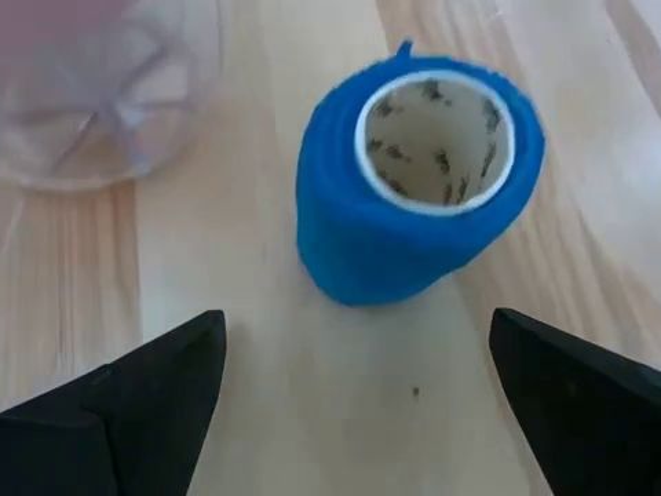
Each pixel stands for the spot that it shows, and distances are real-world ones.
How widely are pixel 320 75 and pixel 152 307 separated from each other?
94 millimetres

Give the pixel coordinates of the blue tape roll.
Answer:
(415, 179)

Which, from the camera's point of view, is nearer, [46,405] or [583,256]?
[46,405]

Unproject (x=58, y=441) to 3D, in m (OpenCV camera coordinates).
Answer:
(-0.030, 0.021, 0.047)

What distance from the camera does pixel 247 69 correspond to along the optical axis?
0.151 m

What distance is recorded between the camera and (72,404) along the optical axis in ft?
0.197

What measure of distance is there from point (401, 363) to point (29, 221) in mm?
113

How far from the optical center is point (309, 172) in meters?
0.086

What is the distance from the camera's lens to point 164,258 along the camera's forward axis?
0.126 metres

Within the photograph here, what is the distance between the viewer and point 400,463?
0.375ft

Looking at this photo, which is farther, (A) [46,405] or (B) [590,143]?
(B) [590,143]

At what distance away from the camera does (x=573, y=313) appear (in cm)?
13.3

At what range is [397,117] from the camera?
0.301ft

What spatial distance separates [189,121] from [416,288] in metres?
0.089

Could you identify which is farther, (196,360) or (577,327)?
(577,327)

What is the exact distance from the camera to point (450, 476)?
0.375ft

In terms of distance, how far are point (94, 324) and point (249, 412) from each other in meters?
0.048

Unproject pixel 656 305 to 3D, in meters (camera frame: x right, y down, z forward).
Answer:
(0.100, 0.018, 0.137)
